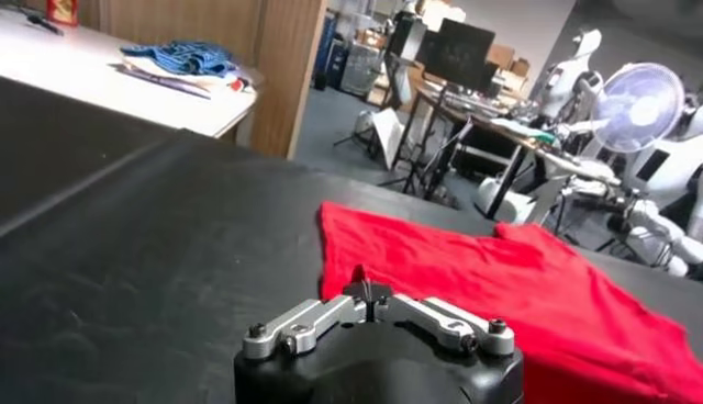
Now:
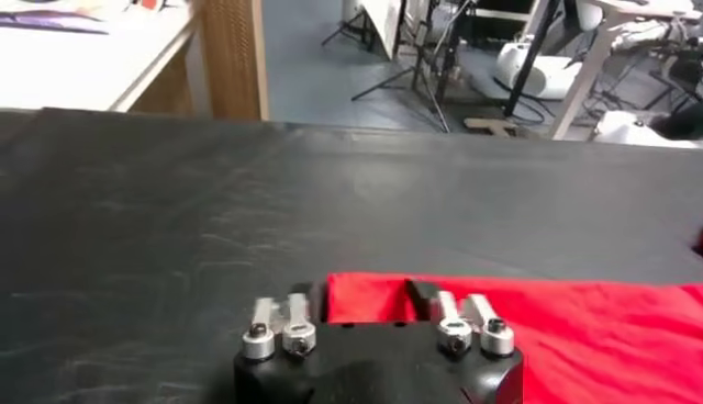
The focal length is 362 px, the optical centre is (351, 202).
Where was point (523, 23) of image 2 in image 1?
[505, 166]
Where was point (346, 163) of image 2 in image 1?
[344, 194]
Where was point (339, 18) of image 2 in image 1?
[352, 128]
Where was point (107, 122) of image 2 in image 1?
[212, 144]
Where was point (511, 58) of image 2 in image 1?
[489, 190]
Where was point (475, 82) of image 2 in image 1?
[457, 203]
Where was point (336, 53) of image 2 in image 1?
[344, 155]
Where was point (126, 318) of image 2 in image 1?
[232, 219]
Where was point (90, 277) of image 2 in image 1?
[215, 201]
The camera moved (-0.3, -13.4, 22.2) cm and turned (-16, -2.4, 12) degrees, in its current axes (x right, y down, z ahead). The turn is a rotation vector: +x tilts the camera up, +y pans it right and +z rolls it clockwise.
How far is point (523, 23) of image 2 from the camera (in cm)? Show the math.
In image 1: (505, 166)
Lens distortion: small
Corrected for the turn = (505, 166) rotated by (16, 2.4, -12) degrees = (514, 19)
Shift in x = 514 - 523 = -9 px, too small to triangulate
Estimated depth ≈ 329.8 cm
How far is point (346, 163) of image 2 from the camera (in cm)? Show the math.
In image 1: (344, 194)
Lens distortion: small
Corrected for the turn = (344, 194) rotated by (16, 2.4, -12) degrees = (347, 90)
Shift in y = 90 - 163 = -73 px
Pixels from centre = 90 - 202 = -112 px
Depth = (focal length × move down - pixels from centre × move ahead) / shift = (362 × (-13.4) - (-112) × 22.2) / (-73) = (-4850.8 - (-2486.4)) / (-73) = -2364.4 / (-73) = 32.4 cm
